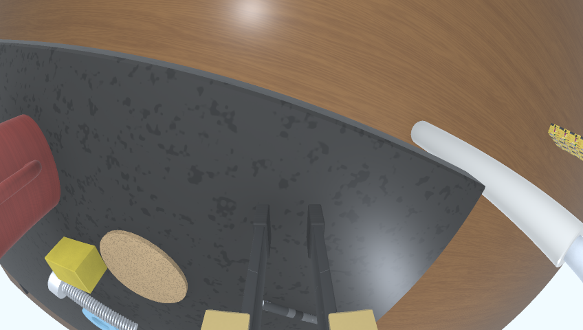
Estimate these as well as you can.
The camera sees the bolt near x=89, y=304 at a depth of 16.5 centimetres.
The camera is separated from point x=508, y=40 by 58.6 centimetres.
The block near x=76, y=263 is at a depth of 12.5 centimetres.
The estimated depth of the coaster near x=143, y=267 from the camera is 15.1 centimetres.
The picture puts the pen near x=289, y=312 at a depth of 16.7 centimetres.
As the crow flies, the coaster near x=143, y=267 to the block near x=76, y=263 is 6.6 centimetres.
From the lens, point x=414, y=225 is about 13.9 centimetres away.
